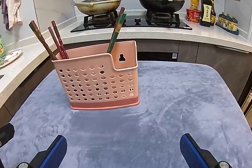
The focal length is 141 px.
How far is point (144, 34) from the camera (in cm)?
67.1
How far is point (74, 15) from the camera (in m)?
1.11
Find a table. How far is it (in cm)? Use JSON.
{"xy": [145, 126], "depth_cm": 29.9}
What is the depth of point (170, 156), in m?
0.24
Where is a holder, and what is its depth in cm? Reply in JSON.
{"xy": [98, 79], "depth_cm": 29.7}
